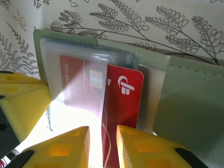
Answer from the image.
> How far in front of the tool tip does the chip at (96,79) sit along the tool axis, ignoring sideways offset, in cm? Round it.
Along the tool axis, the chip at (96,79) sits beyond the tool tip by 1 centimetre.
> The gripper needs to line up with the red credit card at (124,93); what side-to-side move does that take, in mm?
Taken left-right from the claw, the red credit card at (124,93) is located 11 millimetres to the right.
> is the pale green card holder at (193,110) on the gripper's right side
Yep
